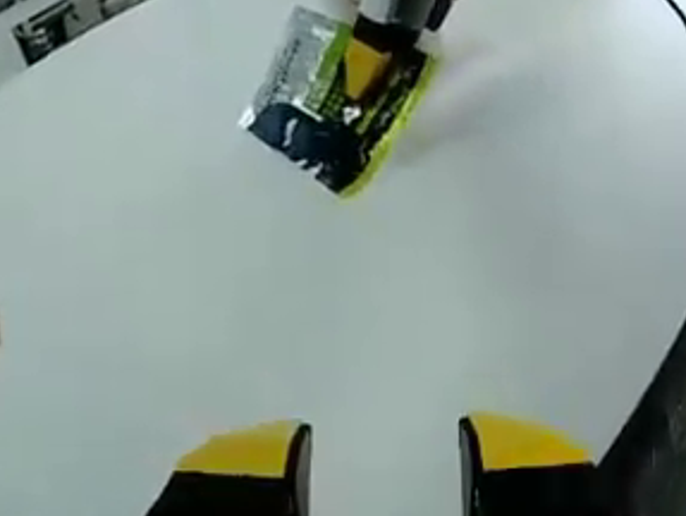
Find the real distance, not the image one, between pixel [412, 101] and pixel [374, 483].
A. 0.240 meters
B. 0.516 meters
A.
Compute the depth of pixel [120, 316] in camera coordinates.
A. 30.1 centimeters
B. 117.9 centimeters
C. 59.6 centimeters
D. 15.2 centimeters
A.
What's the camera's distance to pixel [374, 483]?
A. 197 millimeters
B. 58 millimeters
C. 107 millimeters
A.
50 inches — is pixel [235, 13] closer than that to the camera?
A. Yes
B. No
A.
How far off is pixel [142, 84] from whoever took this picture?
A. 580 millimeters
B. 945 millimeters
A.
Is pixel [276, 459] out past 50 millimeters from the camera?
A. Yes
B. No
A.
